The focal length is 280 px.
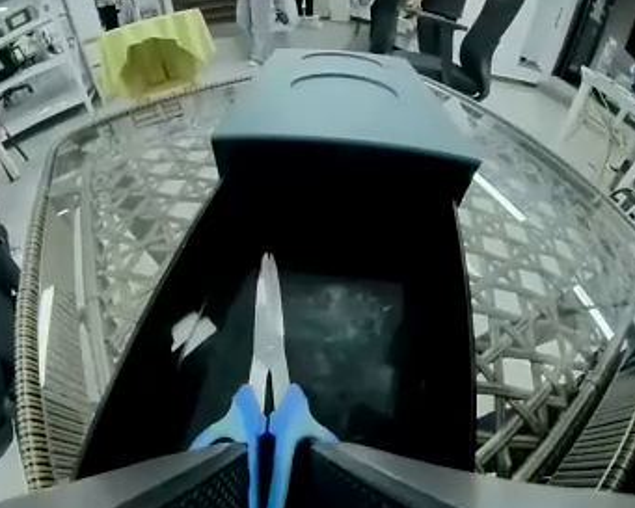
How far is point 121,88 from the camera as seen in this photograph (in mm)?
1360

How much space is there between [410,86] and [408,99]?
38 millimetres

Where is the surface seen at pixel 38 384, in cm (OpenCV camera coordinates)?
(-15.3, 6.6, 9.8)

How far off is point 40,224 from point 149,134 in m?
0.189

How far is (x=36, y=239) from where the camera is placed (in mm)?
170

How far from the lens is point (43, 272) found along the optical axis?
0.152 metres

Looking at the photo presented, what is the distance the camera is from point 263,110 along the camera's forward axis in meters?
0.170

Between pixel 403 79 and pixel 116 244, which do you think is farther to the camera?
pixel 403 79

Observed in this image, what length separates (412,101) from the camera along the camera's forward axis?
199mm

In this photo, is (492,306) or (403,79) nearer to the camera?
(492,306)

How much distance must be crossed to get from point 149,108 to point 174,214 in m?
0.269

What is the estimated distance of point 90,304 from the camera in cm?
14.9

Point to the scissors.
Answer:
(269,425)

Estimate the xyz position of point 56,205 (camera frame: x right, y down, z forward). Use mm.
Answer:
(-252, -60, 211)

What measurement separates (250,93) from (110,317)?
7.14 inches

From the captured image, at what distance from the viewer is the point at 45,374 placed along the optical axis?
0.105 meters

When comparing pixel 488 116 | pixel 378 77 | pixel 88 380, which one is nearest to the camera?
pixel 88 380

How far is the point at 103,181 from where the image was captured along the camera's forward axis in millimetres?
248
